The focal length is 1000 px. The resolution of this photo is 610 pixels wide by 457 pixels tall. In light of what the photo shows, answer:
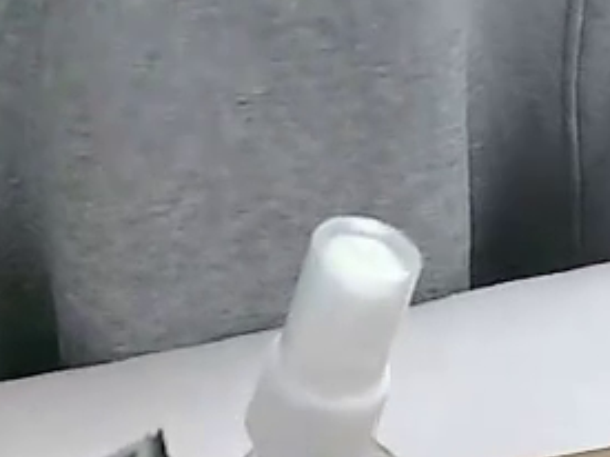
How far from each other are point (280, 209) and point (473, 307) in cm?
8.5

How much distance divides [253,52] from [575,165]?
0.519 feet

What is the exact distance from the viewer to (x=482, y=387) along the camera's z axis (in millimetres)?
347

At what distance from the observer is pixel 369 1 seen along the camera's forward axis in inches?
12.95

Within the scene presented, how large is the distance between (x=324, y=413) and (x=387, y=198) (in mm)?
203

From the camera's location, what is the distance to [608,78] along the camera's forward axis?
0.397 metres

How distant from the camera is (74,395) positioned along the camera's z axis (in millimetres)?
356

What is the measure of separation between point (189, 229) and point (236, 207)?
1.8 cm

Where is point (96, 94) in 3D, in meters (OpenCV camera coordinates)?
(-0.068, -0.044, 0.324)

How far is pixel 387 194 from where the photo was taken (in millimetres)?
362

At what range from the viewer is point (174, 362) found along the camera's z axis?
0.370 m

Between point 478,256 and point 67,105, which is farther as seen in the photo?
point 478,256

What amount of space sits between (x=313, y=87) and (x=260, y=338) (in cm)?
10.0

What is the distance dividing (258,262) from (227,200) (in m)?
0.029

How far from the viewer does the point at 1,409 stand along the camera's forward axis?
0.352 metres

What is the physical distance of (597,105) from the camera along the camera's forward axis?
0.403m

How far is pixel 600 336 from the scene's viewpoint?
1.195ft

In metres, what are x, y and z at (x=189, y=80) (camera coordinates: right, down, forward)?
(-0.037, -0.048, 0.325)

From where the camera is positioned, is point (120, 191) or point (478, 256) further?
point (478, 256)

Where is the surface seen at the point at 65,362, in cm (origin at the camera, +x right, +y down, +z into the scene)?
(-9.1, 5.1, 37.3)
